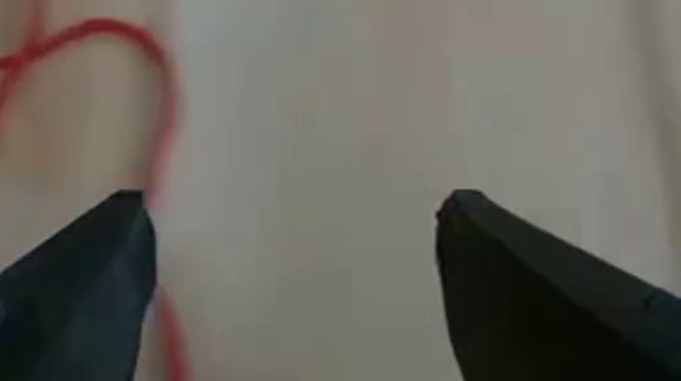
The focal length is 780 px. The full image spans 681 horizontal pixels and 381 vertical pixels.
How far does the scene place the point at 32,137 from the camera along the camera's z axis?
14.6cm

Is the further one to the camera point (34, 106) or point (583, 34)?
point (583, 34)

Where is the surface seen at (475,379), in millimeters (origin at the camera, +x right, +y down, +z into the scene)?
(16, 22, 100)

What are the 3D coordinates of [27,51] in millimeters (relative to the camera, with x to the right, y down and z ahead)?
(-63, -28, 150)

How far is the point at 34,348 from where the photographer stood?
63 mm

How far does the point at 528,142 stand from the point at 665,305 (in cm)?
8.4

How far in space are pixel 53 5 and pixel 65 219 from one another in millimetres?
45

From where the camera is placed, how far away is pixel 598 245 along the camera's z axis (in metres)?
0.157

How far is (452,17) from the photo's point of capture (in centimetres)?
16.6

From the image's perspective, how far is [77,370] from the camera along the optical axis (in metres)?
0.071

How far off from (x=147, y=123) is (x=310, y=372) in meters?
0.056

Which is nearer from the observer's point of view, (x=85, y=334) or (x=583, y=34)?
(x=85, y=334)

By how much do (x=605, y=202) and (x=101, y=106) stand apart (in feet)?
0.327

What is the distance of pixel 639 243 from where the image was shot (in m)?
0.159

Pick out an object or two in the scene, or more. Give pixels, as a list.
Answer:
- red rubber band [58,89]

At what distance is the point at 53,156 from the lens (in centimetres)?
14.5

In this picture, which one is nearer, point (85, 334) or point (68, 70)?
point (85, 334)

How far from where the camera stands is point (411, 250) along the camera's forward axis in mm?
151
